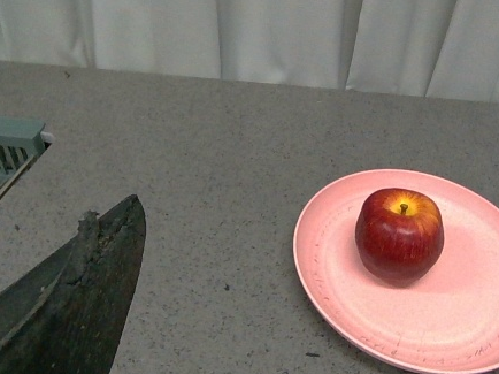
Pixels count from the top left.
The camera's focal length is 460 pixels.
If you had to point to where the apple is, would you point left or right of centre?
Right
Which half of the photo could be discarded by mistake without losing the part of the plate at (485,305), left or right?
Left
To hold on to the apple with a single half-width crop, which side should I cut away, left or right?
Left
